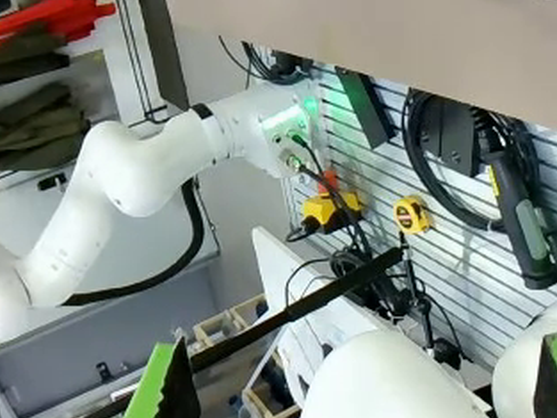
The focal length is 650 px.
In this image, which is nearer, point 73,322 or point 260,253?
point 260,253

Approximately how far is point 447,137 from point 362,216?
0.343 m

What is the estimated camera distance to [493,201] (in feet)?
2.664

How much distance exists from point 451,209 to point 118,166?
0.532 metres

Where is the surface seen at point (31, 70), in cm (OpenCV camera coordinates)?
(-165.1, -89.0, 400.3)

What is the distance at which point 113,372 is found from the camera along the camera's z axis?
5.276 m

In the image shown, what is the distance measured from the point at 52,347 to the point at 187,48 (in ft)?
8.792

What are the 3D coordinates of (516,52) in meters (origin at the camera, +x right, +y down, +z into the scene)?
(0.193, -0.128, 0.491)

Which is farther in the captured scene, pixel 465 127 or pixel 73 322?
pixel 73 322

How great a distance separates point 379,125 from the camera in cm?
96.8

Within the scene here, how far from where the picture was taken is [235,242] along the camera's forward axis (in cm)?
531.2

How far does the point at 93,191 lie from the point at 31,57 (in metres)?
3.360

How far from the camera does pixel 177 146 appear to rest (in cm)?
110.3

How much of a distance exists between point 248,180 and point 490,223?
13.850 feet

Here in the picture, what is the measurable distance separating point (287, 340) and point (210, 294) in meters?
4.112

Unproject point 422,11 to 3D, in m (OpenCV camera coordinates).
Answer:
(0.133, -0.186, 0.577)

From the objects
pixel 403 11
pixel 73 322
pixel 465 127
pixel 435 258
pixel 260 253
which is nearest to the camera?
pixel 403 11

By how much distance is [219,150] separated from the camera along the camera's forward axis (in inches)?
45.30

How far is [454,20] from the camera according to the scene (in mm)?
543

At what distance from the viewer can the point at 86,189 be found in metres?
1.064

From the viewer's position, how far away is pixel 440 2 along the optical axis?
0.550m

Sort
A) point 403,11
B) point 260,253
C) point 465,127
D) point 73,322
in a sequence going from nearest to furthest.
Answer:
point 403,11
point 465,127
point 260,253
point 73,322
